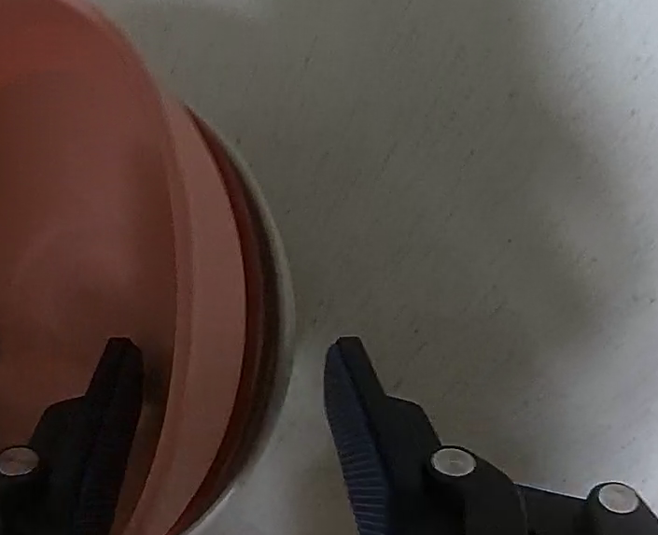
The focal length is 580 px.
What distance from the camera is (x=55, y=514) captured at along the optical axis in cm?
6.7

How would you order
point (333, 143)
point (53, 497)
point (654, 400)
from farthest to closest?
point (333, 143) → point (654, 400) → point (53, 497)

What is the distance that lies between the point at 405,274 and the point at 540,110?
6.4 centimetres

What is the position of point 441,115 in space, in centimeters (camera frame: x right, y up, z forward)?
(3.5, 4.5, 16.7)

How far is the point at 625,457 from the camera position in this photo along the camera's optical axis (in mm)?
141

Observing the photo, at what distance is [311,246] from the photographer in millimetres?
169

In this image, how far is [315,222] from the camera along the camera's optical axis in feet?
0.558

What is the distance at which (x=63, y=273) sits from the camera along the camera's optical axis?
129mm

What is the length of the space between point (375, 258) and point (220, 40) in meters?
0.094

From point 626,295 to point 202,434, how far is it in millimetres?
122

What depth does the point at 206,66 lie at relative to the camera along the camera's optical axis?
0.187 meters

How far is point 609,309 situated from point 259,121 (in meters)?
0.121

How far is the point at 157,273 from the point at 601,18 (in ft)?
0.508

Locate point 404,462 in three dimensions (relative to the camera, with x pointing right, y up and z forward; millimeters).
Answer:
(12, -30, 84)

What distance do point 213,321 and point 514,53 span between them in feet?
0.430

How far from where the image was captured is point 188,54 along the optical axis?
18.9cm

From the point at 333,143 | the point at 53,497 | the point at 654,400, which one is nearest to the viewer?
the point at 53,497

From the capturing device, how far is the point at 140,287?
123 mm

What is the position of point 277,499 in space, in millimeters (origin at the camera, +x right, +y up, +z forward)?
(-13, -69, 160)

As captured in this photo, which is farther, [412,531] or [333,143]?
[333,143]

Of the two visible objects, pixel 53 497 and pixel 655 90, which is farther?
pixel 655 90

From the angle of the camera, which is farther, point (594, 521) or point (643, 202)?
point (643, 202)

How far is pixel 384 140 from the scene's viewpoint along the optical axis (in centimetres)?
16.9
